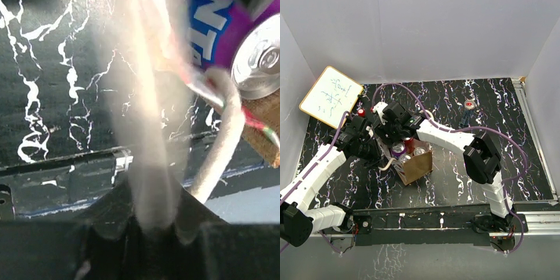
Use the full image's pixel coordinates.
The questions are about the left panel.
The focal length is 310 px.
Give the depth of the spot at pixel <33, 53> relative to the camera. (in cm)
The depth is 23.4 cm.
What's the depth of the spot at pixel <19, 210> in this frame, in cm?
It's roughly 34.3 cm from the lens.
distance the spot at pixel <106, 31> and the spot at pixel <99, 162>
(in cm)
Close to 15.0 cm.
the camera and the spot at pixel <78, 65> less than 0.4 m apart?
yep
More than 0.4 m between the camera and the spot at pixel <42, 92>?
nope
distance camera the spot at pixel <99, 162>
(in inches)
It's roughly 13.5 in from the lens.
